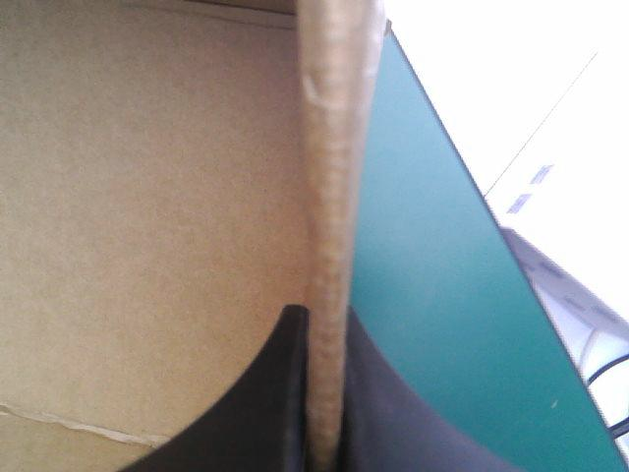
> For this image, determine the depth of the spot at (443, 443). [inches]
2.6 inches from the camera.
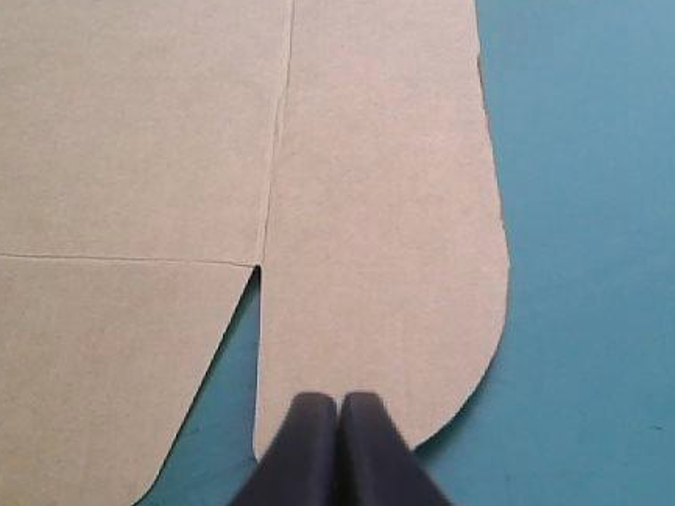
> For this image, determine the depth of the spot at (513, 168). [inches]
13.2 inches from the camera.
